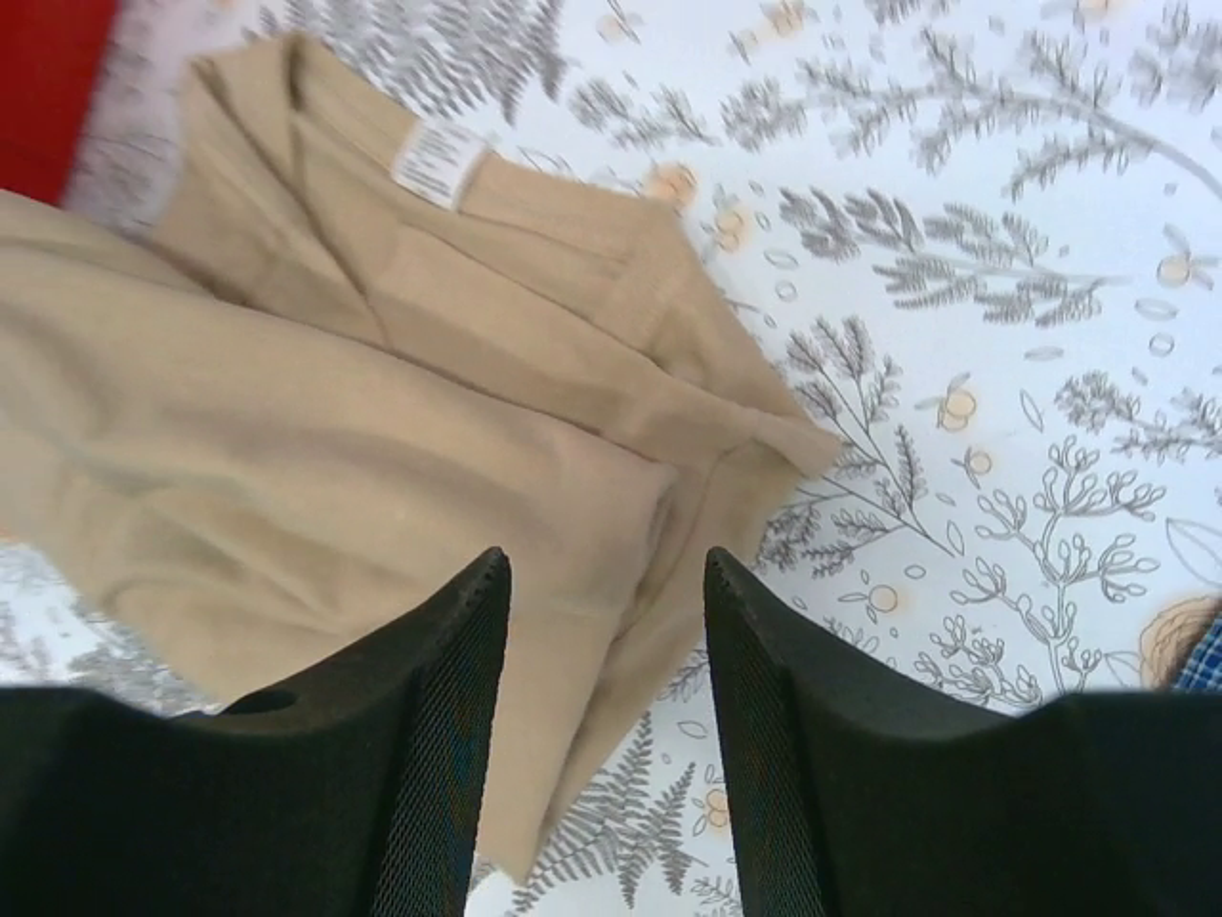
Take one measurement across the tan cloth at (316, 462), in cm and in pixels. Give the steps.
True size ~ 24.1 cm
Endpoints: (169, 662), (532, 173)
Size in the image = sqrt((532 - 169)**2 + (662 - 173)**2) = 609 px
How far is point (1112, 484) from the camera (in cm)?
23.5
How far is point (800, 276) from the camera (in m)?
0.260
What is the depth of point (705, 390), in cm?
25.5
